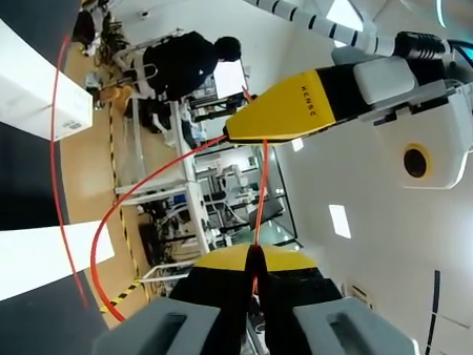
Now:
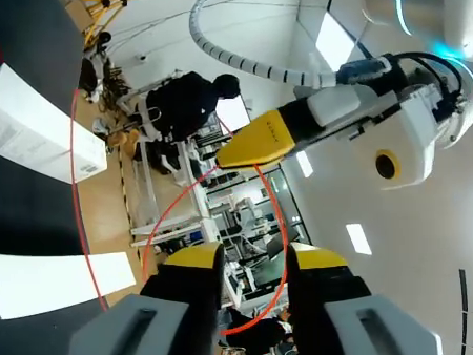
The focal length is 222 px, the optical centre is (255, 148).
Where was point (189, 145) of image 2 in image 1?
[182, 106]
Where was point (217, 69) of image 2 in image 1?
[219, 32]
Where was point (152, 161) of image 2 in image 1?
[143, 119]
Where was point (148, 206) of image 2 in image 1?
[135, 165]
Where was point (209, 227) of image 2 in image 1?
[194, 191]
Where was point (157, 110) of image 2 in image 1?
[153, 68]
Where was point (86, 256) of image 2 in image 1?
[62, 227]
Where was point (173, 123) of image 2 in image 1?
[169, 82]
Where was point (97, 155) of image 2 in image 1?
[83, 111]
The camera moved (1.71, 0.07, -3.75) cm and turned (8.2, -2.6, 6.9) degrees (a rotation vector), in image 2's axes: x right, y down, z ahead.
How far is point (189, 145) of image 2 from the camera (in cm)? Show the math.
Match in image 1: (182, 106)
Lens distortion: small
With the camera's turn undone = (182, 106) rotated by (-8.2, 2.6, -6.9) degrees = (191, 147)
Shift in x = 191 - 189 = 2 px, too small to triangulate
Depth by eye ≈ 191.6 cm
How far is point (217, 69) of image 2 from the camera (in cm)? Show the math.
Match in image 1: (219, 32)
Lens distortion: too large to triangulate
Depth by eye ≈ 327.6 cm
